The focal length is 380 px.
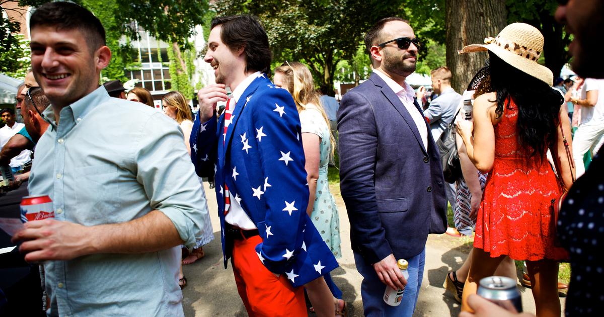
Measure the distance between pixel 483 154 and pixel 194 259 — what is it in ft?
12.1

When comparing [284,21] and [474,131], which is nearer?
[474,131]

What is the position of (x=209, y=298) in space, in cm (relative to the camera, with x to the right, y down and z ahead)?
(-94, 143, 392)

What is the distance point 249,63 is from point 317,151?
1117 millimetres

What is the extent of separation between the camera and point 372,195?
6.86 ft

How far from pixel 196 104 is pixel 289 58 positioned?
24.5 metres

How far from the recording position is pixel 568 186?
2.45m

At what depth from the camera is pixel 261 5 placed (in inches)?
685

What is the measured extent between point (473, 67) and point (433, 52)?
1889 inches

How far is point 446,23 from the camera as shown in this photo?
621 centimetres

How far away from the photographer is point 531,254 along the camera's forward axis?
2.38 metres

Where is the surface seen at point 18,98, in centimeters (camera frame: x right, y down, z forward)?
(-361, -77, 489)

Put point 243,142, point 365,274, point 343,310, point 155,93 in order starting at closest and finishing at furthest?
point 243,142, point 365,274, point 343,310, point 155,93

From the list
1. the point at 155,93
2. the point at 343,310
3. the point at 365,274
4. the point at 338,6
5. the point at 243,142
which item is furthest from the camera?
the point at 155,93

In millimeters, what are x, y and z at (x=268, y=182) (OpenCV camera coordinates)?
(-160, 115, 1812)

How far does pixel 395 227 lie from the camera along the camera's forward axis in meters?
2.16

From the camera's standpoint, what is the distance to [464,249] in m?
4.62

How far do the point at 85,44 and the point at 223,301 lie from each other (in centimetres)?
296

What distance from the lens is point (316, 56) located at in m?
21.0

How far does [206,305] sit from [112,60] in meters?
31.5

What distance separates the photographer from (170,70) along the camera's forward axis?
140ft

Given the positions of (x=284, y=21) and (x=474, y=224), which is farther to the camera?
(x=284, y=21)

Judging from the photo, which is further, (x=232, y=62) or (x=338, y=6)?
(x=338, y=6)
